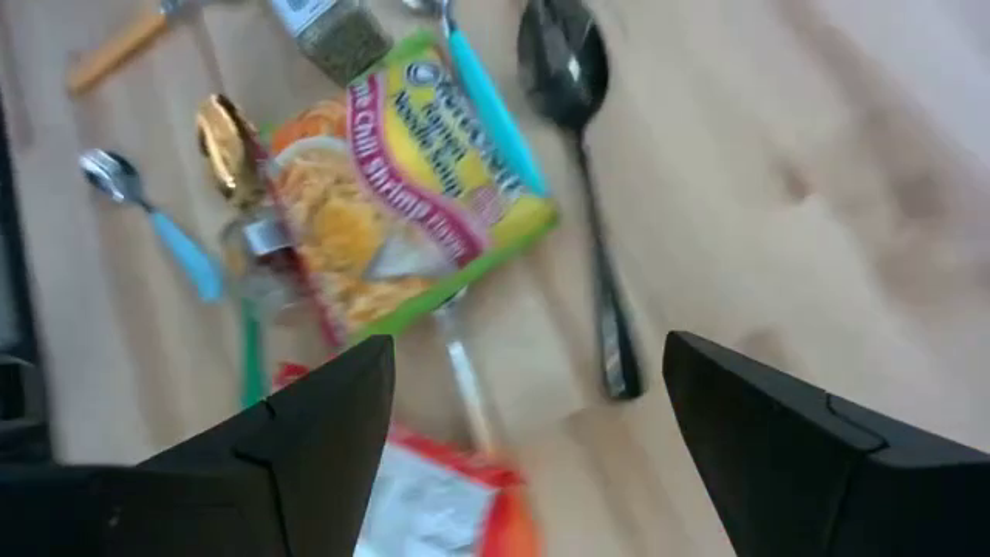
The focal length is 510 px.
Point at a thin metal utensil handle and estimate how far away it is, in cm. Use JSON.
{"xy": [616, 347], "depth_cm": 23.3}
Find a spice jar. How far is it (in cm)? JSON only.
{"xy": [334, 30], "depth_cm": 26.6}
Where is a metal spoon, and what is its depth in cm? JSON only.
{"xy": [112, 172], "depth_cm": 32.4}
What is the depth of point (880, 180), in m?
0.216
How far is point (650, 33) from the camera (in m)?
0.257
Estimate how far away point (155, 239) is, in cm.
32.3
